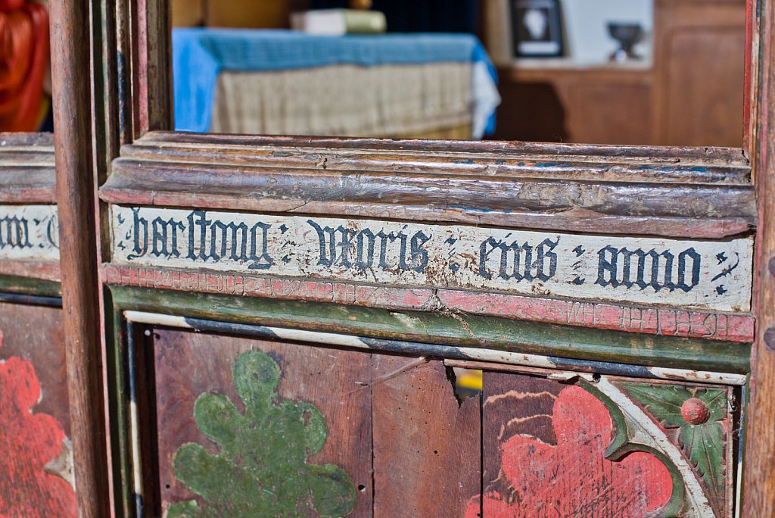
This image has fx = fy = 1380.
* **distance camera to the spot at pixel <166, 263> (centimetres):** 133
* **depth to the spot at pixel <333, 182> (centimetres):** 125
* **range the green painted molding at <445, 328> to the spot at pixel <441, 243> (centimetres):** 8
